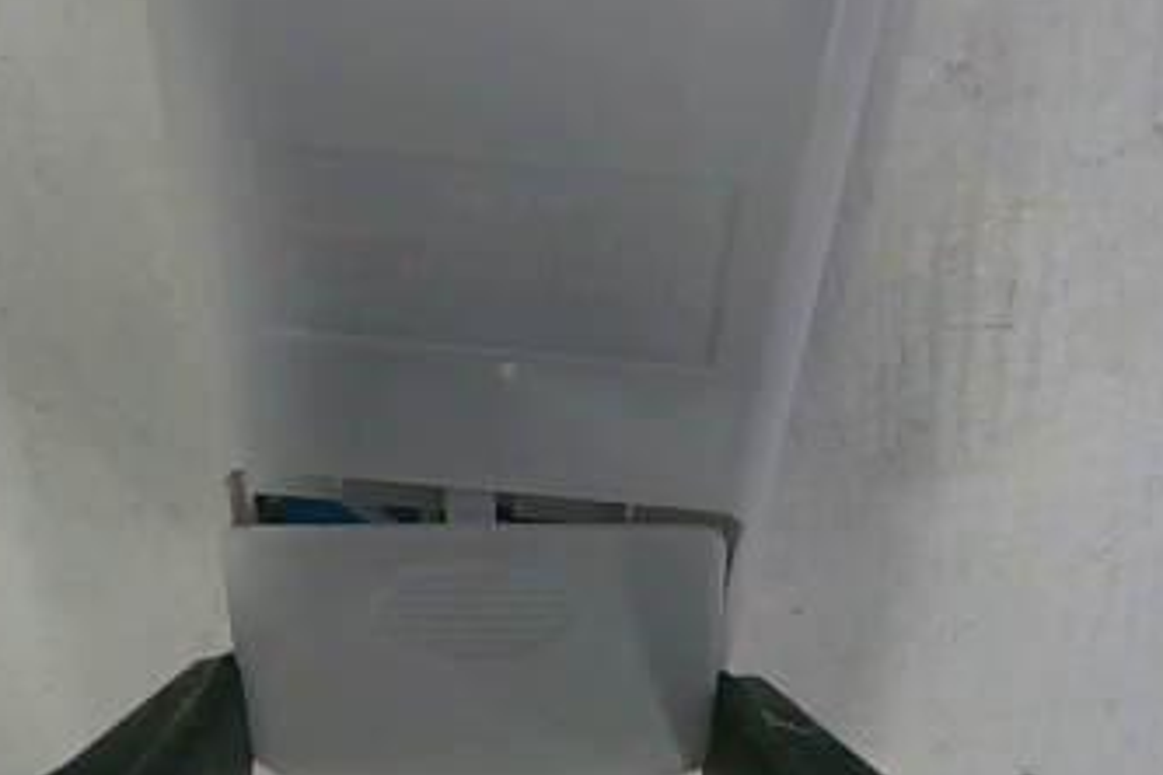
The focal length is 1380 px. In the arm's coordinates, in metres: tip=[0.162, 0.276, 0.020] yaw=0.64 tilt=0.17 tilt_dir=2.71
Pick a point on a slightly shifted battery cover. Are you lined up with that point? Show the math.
Slightly shifted battery cover: pixel (413, 654)
Where the gripper would land: (475, 699)
Error right in the picture ≈ -0.005 m
Error up in the picture ≈ 0.015 m
Picture right, in the arm's axes = (cos(yaw), sin(yaw)) = (cos(0.64), sin(0.64)) = (0.802, 0.597)
Picture up, in the arm's axes = (-sin(yaw), cos(yaw)) = (-0.597, 0.802)
Move = error right * picture right + error up * picture up = -0.005 * (0.802, 0.597) + 0.015 * (-0.597, 0.802) = (-0.013, 0.009) m
Goal = tip + move = (0.162, 0.276) + (-0.013, 0.009) = (0.149, 0.285) m
Length of the move = sqrt((-0.013)^2 + 0.009^2) = 0.016 m
Lined up (within 0.02 m)? 0.016 < 0.02, so yes
